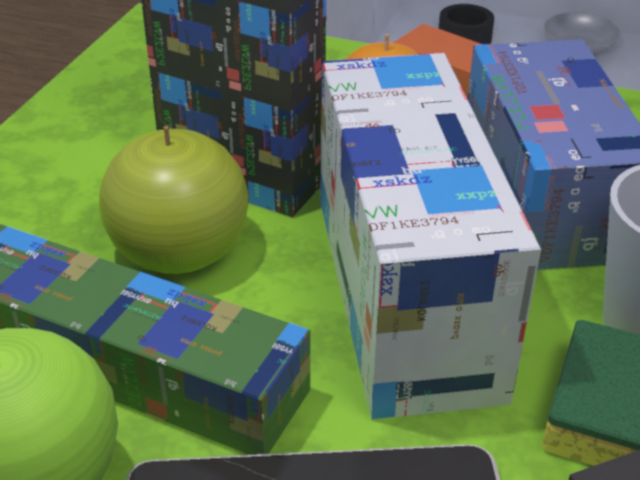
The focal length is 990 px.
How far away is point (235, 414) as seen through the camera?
1.380 ft

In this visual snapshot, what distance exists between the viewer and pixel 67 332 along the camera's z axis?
441 mm

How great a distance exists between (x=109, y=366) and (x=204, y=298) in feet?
0.171

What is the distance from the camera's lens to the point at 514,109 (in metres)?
0.531

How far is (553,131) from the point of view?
0.514m

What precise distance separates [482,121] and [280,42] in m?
0.144

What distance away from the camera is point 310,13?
505 millimetres

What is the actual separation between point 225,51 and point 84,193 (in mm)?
132

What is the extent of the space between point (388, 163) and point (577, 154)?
114mm

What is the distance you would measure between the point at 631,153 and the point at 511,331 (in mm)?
133

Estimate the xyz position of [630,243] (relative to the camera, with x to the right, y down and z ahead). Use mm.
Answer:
(140, 2, 446)

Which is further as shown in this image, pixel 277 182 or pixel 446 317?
pixel 277 182

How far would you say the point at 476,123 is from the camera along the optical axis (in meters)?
0.469

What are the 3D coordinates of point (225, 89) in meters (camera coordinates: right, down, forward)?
(-0.051, -0.081, 0.534)

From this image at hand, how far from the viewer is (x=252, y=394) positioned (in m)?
0.408

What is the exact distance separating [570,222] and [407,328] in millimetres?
142

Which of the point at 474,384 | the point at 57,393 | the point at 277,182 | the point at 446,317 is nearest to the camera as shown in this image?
the point at 57,393

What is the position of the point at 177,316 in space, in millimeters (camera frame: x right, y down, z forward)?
(-64, 34, 444)

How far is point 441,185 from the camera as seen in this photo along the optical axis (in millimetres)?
430

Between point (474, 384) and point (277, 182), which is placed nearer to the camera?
point (474, 384)

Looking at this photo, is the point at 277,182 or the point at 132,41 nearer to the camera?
the point at 277,182

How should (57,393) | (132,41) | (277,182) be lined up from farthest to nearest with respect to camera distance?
(132,41) → (277,182) → (57,393)

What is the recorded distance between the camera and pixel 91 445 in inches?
14.93
